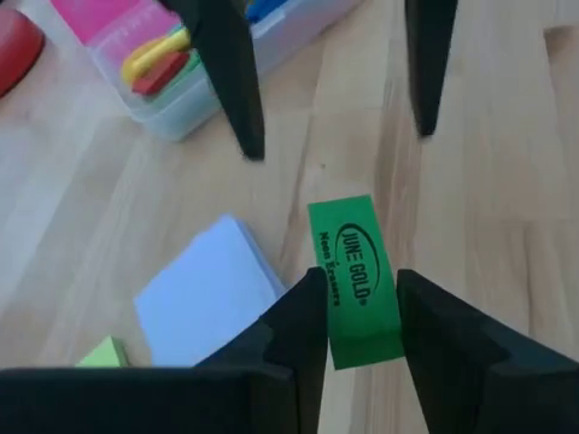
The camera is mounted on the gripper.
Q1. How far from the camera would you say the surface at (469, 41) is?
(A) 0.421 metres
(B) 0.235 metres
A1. B

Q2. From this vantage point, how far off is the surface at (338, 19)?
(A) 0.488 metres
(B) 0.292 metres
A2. B

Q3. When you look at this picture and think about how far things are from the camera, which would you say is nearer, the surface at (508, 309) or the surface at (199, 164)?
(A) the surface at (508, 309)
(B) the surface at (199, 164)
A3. A

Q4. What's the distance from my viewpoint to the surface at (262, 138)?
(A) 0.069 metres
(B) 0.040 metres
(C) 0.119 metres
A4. C

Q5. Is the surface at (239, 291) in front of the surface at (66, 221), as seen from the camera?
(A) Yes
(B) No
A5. A

